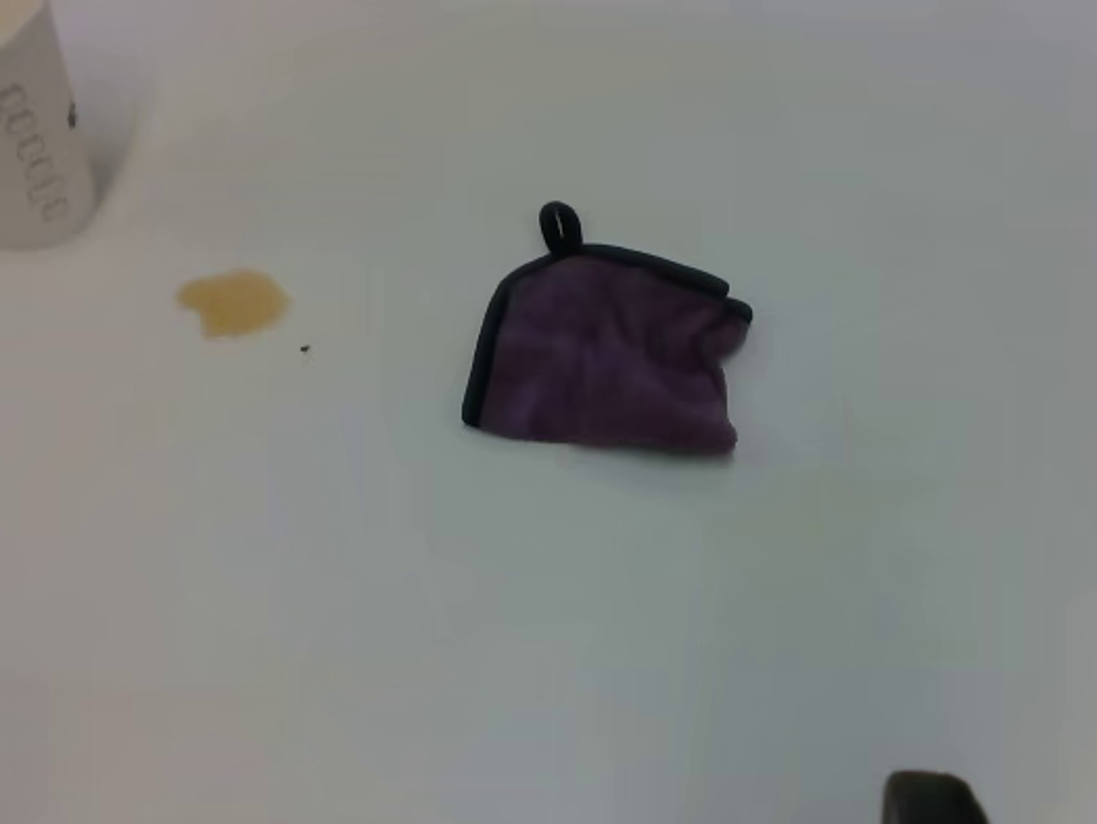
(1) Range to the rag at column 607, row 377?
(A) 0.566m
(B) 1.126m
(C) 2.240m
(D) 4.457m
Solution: (A)
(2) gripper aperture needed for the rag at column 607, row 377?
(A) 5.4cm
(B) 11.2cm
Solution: (B)
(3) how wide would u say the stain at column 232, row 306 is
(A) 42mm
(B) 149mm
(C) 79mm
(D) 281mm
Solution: (A)
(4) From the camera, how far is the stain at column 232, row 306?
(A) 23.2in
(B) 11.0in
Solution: (A)
